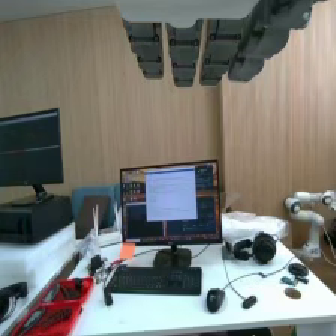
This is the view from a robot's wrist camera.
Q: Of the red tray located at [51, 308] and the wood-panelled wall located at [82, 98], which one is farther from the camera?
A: wood-panelled wall
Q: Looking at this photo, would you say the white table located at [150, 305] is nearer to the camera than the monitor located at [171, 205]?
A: yes
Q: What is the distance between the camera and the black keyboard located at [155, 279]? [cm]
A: 94.8
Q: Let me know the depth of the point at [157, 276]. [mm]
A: 968
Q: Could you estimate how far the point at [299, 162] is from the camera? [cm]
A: 248.1
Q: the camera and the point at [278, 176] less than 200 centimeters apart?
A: no
